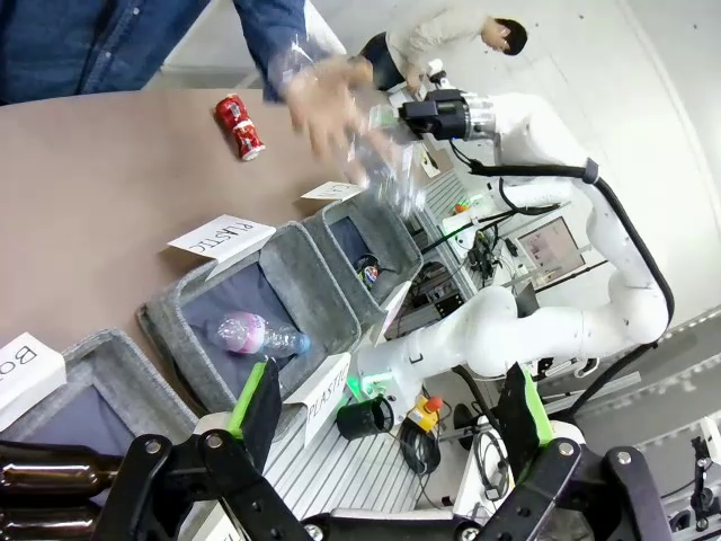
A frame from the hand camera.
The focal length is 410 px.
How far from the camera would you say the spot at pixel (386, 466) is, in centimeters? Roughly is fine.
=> about 94 cm
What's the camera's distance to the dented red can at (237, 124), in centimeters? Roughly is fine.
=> about 71 cm
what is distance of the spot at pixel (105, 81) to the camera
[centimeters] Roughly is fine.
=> about 53 cm
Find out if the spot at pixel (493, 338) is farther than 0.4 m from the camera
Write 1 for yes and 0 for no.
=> 1
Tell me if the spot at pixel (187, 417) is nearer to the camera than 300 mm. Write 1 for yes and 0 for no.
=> 0
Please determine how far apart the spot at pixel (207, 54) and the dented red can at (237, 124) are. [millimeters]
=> about 1704 mm
